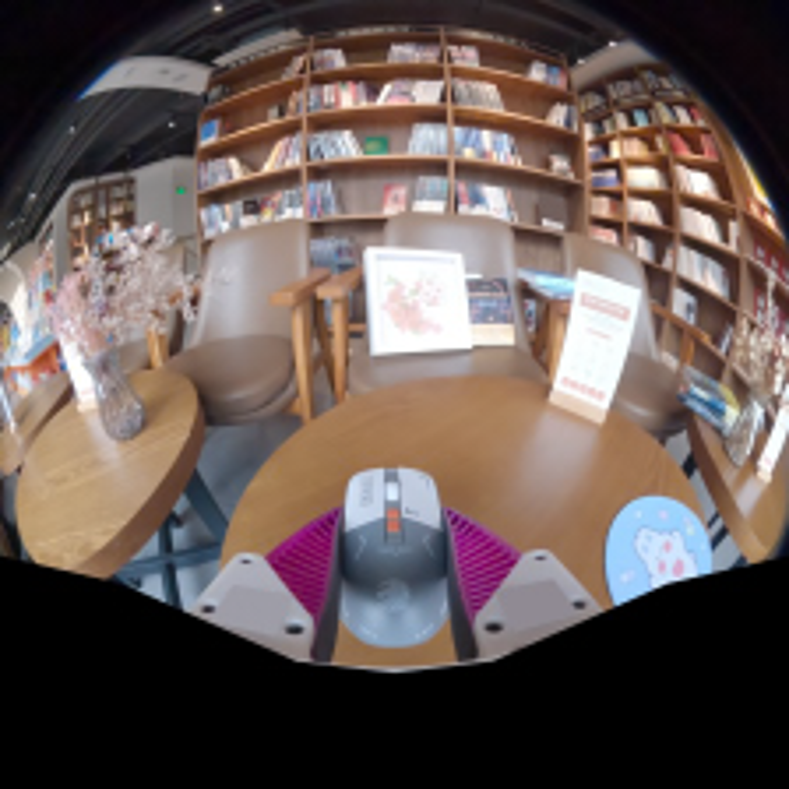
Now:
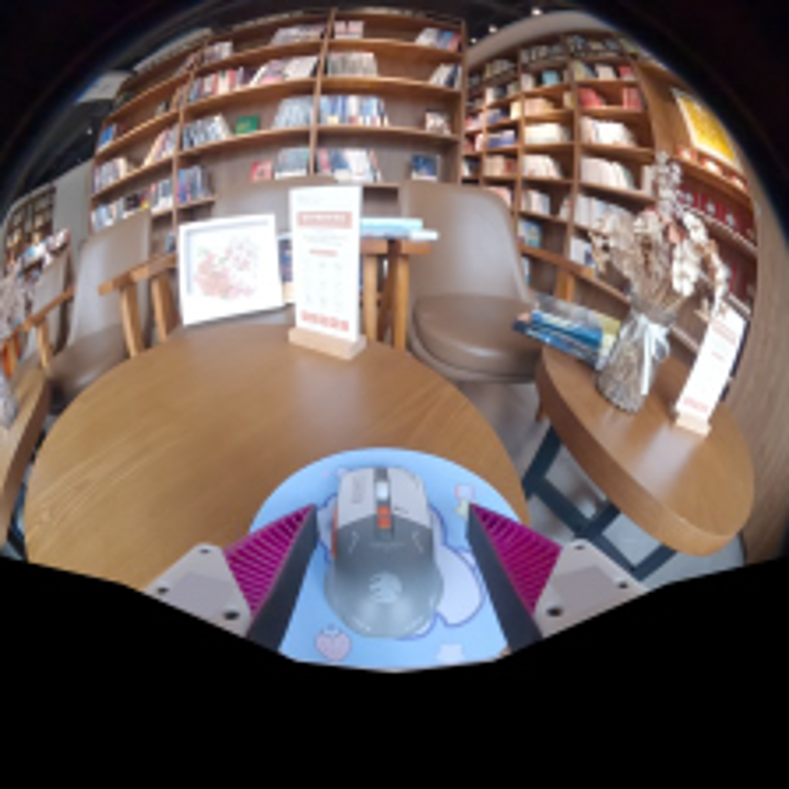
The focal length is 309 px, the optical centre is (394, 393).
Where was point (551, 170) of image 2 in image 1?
[653, 216]
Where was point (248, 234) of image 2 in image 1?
[436, 270]
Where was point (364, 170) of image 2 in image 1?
[501, 208]
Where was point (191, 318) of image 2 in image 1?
[381, 349]
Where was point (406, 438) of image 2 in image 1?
[656, 487]
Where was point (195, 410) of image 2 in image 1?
[508, 463]
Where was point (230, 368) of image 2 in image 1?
[511, 421]
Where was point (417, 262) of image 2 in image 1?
hidden
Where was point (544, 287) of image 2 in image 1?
hidden
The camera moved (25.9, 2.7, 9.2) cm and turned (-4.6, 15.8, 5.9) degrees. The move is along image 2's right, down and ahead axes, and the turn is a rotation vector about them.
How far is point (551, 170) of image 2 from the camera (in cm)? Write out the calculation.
Same point in image 1: (653, 216)
Lens distortion: too large to triangulate
Estimated depth ≈ 176.4 cm
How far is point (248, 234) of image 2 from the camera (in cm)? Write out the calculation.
Same point in image 1: (436, 270)
Lens distortion: too large to triangulate
Estimated depth ≈ 68.8 cm
